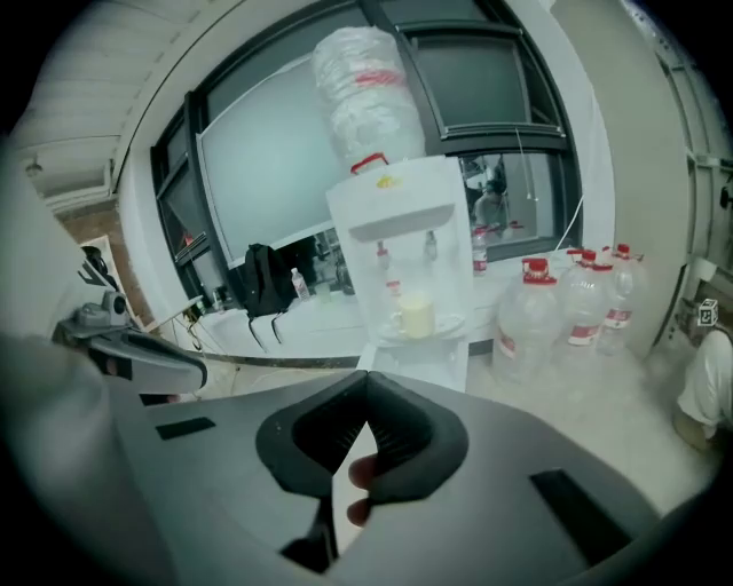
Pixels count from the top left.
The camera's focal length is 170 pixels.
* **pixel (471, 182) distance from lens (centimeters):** 83.4
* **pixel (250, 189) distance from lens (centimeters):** 100.6
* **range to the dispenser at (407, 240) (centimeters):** 40.6
